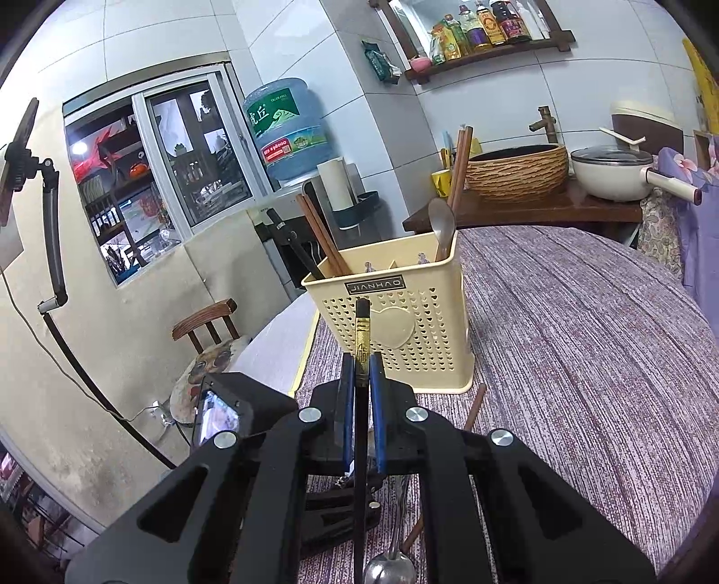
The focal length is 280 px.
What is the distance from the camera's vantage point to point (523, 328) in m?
0.305

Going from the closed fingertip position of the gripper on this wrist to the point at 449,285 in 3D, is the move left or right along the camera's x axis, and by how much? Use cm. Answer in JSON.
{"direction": "right", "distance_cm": 6.7}

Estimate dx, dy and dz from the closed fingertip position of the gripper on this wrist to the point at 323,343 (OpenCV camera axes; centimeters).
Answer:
(-6.0, 5.0, 31.1)

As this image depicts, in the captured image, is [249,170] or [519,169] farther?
[249,170]

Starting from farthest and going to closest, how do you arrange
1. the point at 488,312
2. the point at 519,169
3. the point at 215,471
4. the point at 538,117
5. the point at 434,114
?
the point at 434,114 > the point at 538,117 > the point at 519,169 > the point at 488,312 > the point at 215,471

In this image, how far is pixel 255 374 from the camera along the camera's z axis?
1.402 feet

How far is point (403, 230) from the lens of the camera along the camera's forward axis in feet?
3.416

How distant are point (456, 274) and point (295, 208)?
2.571ft

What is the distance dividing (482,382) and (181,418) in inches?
27.99

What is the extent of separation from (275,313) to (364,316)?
1090 millimetres

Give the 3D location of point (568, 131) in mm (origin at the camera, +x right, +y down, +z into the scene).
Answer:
(817, -622, 716)

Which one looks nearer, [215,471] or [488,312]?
[215,471]

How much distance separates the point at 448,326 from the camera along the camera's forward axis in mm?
225

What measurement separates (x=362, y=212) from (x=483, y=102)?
730mm

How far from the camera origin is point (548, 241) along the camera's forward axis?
45.9 centimetres

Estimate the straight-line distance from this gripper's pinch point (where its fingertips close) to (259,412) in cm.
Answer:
5.6

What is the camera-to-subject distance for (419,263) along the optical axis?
10.75 inches

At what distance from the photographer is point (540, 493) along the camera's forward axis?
0.043 m

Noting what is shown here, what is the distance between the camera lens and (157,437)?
2.169 ft

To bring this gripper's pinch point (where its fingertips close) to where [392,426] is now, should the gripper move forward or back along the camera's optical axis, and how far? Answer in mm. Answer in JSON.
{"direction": "back", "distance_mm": 56}

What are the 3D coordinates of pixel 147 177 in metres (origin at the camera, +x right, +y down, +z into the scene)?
(-0.892, -0.472, 0.830)

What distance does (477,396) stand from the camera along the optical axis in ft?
0.820

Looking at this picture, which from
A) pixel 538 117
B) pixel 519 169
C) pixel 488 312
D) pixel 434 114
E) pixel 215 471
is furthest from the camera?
pixel 434 114

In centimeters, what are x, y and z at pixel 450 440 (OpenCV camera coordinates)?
(2.4, 4.0, 6.4)

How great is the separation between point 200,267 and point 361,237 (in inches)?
24.37

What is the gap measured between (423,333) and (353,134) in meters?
0.921

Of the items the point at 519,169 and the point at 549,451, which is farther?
the point at 519,169
